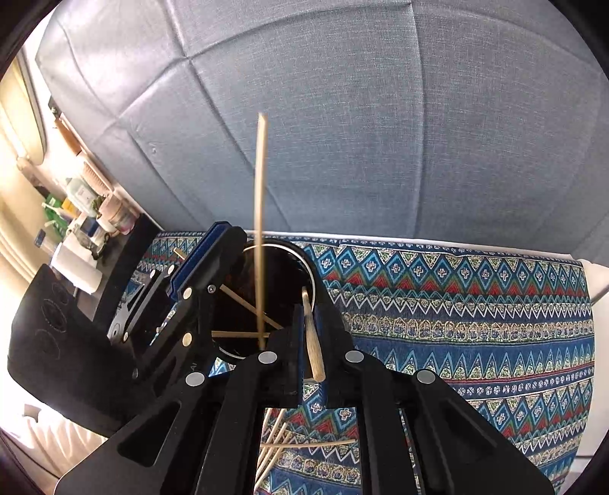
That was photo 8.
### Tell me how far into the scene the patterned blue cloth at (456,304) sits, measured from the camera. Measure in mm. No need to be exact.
271

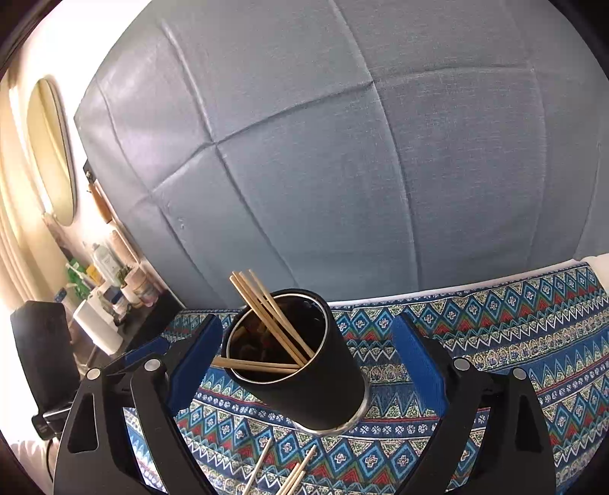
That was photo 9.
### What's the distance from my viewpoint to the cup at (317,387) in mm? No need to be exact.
171

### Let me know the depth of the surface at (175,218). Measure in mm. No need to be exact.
382

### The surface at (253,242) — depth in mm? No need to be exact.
365

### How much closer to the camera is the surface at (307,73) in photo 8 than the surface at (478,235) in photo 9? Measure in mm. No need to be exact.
91

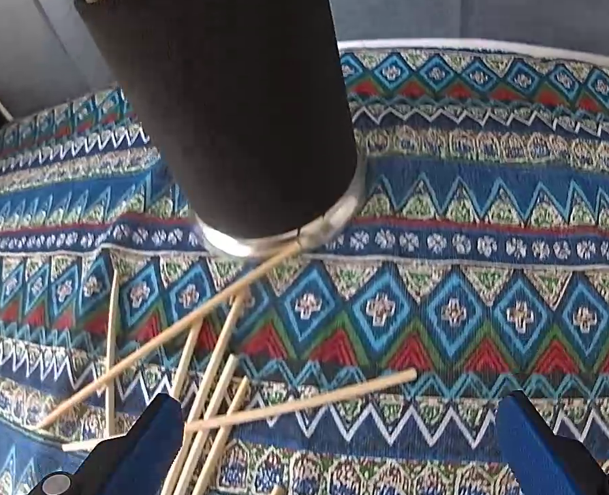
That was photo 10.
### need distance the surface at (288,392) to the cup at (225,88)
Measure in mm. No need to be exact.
141

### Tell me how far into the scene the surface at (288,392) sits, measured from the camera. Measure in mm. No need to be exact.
196

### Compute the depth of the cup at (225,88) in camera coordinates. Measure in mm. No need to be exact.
158

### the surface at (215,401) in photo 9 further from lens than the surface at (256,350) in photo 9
yes

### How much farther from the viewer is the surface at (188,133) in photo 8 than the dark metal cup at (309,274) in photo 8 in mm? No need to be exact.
72

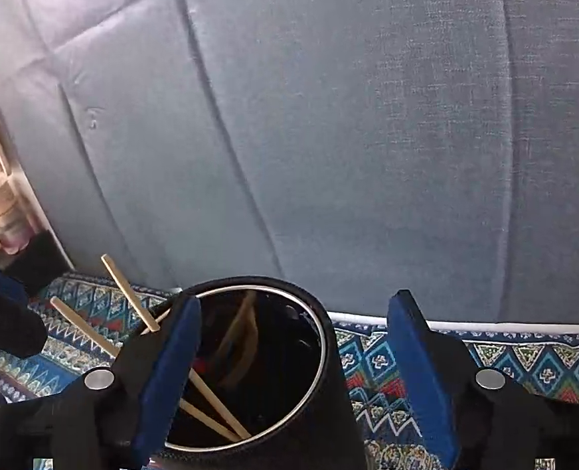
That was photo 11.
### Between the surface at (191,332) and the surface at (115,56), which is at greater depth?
surface at (115,56)

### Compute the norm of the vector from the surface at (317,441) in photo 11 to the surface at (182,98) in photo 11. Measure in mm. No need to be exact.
264

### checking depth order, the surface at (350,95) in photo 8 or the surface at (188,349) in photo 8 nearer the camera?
surface at (188,349) in photo 8

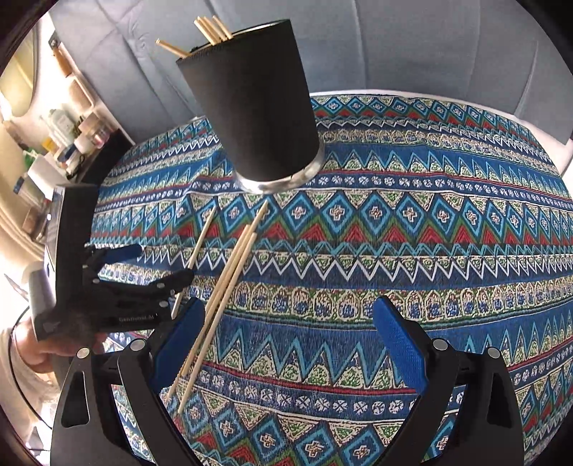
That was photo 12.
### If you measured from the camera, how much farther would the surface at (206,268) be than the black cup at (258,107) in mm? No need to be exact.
56

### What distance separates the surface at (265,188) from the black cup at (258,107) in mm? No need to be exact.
98

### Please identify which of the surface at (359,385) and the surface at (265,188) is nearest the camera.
surface at (359,385)

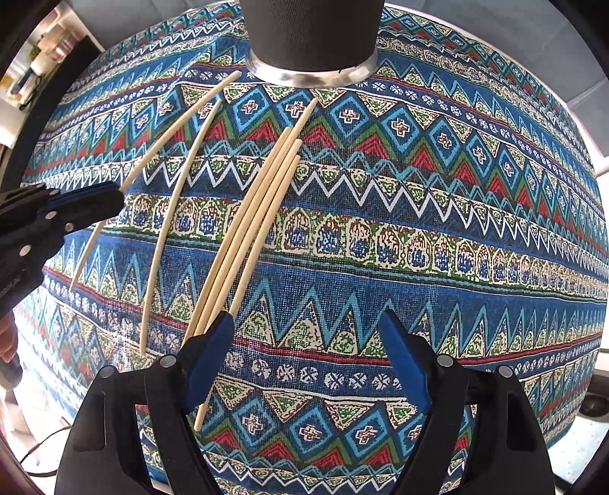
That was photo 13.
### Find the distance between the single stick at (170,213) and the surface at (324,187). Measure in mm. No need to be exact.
101

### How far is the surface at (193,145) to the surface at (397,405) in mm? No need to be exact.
224

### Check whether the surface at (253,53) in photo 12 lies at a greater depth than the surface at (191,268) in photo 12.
no

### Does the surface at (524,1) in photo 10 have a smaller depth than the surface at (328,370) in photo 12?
no

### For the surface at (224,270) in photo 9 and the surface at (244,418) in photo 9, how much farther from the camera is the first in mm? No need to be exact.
156

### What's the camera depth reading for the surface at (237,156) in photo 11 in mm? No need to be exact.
320

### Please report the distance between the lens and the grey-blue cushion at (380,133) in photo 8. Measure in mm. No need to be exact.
198

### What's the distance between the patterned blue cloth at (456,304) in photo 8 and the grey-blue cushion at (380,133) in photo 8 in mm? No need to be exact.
246

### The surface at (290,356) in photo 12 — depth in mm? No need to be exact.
154

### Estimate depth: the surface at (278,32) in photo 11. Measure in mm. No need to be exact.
243

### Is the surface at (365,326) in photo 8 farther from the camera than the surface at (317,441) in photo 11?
yes

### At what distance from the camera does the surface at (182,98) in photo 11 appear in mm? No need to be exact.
306

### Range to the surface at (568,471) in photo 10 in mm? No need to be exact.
63

